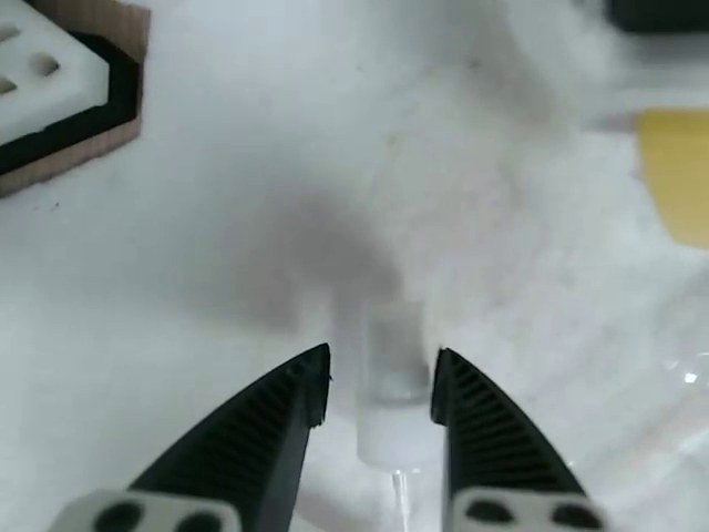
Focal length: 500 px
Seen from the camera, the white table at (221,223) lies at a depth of 5.4 in.
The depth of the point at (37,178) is 5.1 in.
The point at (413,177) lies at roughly 5.6 in from the camera.
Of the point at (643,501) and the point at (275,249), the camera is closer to the point at (275,249).
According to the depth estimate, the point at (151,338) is 5.6 in from the camera.
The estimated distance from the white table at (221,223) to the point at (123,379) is 2.1 in.
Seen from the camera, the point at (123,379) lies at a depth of 5.7 in.
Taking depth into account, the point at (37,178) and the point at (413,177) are 3.9 in apart.
